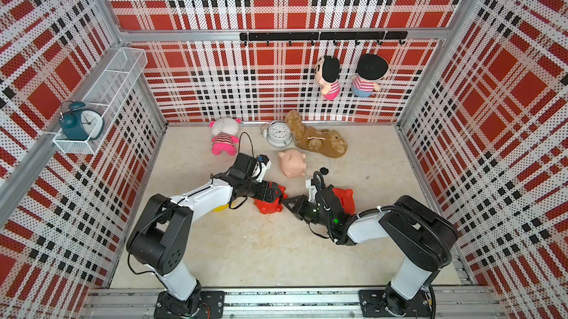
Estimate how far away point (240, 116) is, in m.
1.28
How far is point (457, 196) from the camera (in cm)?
91.6
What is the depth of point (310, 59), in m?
1.02
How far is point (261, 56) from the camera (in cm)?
100.5
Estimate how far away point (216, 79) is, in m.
1.10
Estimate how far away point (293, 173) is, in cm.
99.8
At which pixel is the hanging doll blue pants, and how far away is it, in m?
(371, 68), 0.940 m
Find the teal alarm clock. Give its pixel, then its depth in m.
(76, 123), 0.622 m
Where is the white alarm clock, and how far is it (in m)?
(277, 134), 1.142 m
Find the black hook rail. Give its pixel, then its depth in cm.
(376, 37), 90.5 cm
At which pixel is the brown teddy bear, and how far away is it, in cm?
(326, 142), 104.1 cm
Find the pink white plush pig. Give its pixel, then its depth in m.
(224, 140), 1.080 m
